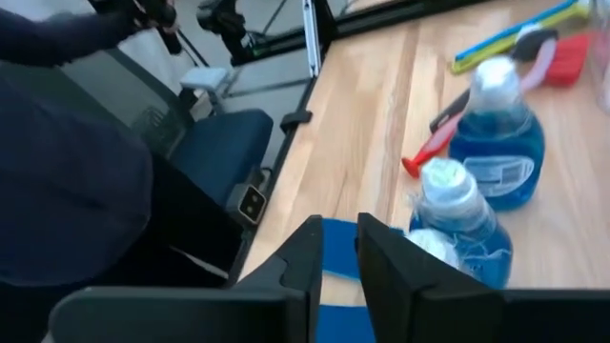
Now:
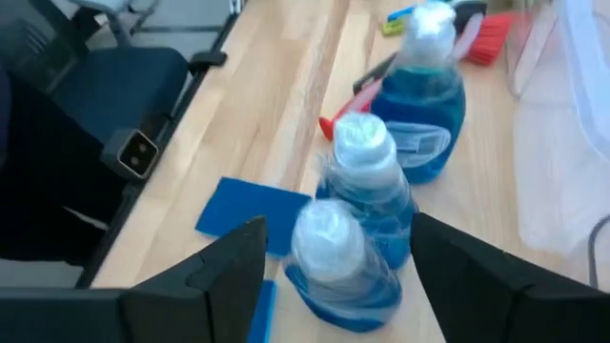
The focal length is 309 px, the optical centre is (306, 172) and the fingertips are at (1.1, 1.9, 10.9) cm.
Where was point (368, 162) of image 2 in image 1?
[453, 197]
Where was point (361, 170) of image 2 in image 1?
[447, 203]
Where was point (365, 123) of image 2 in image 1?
[447, 168]
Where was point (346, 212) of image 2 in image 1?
[440, 239]
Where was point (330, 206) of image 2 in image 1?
[425, 234]
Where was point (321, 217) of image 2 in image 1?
[421, 242]
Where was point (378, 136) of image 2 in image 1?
[459, 176]
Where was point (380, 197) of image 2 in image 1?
[468, 225]
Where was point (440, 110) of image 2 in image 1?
[518, 142]
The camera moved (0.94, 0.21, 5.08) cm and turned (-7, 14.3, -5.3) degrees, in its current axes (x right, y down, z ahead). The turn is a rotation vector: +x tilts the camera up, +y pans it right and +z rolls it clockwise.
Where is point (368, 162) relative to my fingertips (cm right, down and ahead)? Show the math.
Same point in image 1: (453, 197)
Lens distortion: small
Without the rotation = (453, 197) rotated by (7, -14.3, 5.3) degrees = (366, 168)
Shift in y = 168 - 162 = 6 px, too small to triangulate
Estimated depth: about 13.8 cm
Right of the camera = (x - centre x) * depth / focal length = (368 - 306) * 13.8 / 309 = 2.8 cm
Down from the camera = (y - centre y) * depth / focal length = (162 - 172) * 13.8 / 309 = -0.4 cm
From the fingertips = (right, down, depth) - fingertips = (2.8, -0.4, 13.8) - (1.1, 1.9, 10.9) = (1.7, -2.3, 2.9) cm
Between the fingers? no
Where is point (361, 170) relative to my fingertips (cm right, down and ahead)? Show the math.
Same point in image 1: (447, 203)
Lens distortion: small
Without the rotation = (447, 203) rotated by (7, -14.3, 5.3) degrees = (360, 173)
Shift in y = 173 - 170 = 3 px, too small to triangulate
Estimated depth: about 13.9 cm
Right of the camera = (x - centre x) * depth / focal length = (361 - 306) * 13.9 / 309 = 2.5 cm
Down from the camera = (y - centre y) * depth / focal length = (170 - 172) * 13.9 / 309 = -0.1 cm
From the fingertips = (right, down, depth) - fingertips = (2.5, -0.1, 13.9) - (1.1, 1.9, 10.9) = (1.4, -2.0, 3.0) cm
Between the fingers? no
